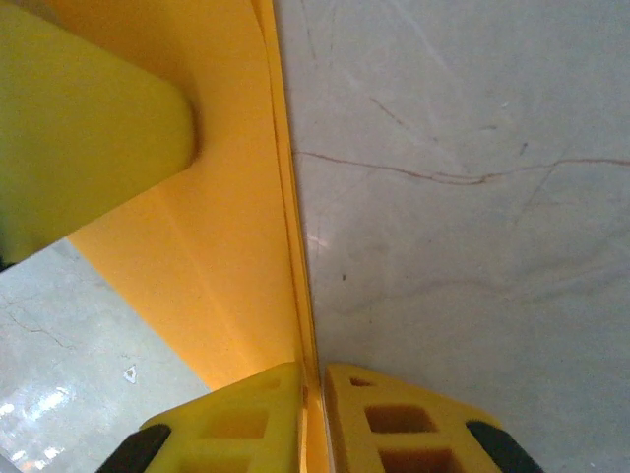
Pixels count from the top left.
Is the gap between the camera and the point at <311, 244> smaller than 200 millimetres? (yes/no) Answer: Yes.
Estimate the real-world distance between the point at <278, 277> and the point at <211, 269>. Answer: 19 millimetres.
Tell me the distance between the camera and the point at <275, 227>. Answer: 79 millimetres.
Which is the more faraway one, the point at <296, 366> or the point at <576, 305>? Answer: The point at <296, 366>.
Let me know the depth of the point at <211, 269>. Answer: 93 millimetres.
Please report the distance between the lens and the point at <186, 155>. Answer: 76 millimetres.
